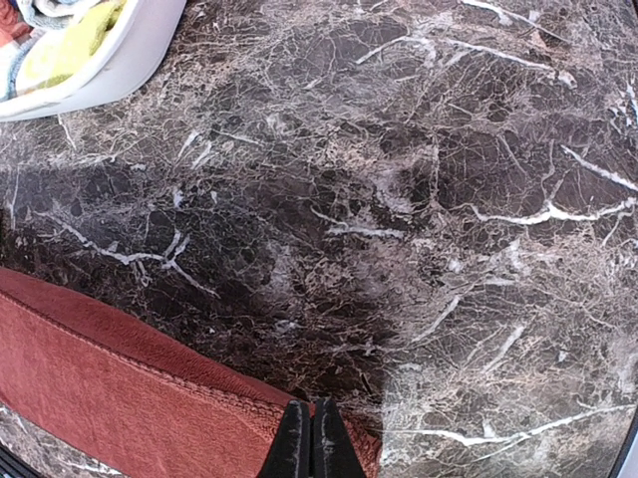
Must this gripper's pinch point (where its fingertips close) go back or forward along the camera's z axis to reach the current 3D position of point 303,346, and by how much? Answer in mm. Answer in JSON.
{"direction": "forward", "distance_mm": 129}

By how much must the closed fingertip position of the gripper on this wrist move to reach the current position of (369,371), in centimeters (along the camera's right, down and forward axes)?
(3.9, 3.6, 12.1)

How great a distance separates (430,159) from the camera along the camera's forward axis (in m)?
0.20

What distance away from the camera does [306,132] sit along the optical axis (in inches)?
8.61

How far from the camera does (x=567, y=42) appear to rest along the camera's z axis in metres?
0.18

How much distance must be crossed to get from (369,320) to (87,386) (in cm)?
25.8

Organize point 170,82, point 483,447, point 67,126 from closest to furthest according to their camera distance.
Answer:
point 483,447 < point 170,82 < point 67,126

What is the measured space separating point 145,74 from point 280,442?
0.26 metres

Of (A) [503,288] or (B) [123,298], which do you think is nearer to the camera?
(A) [503,288]

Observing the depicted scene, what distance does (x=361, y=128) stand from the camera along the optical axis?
8.35 inches

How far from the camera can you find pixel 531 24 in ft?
0.61

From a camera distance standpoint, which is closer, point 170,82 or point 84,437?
point 170,82

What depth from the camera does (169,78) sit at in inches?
9.33

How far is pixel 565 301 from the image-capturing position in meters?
0.19

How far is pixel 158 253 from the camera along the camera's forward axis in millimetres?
241

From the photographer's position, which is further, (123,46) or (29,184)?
(29,184)

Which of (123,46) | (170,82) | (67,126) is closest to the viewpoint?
(123,46)

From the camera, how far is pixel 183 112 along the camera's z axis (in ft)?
0.77

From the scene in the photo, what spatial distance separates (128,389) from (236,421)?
9.7cm

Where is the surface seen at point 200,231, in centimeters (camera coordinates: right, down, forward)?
(-7.7, -0.6, 23.4)

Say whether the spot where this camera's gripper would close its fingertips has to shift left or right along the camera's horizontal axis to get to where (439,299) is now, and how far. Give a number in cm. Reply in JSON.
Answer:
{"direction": "right", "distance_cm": 8.2}

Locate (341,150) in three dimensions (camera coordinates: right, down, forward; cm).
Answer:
(2.0, -5.7, 21.5)

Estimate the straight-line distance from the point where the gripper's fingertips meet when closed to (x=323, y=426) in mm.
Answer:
19

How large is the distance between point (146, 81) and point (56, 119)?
0.12 metres

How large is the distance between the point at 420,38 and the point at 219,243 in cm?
20.2

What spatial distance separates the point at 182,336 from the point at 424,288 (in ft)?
0.58

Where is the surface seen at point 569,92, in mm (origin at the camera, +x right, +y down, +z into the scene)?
(189, -107, 182)
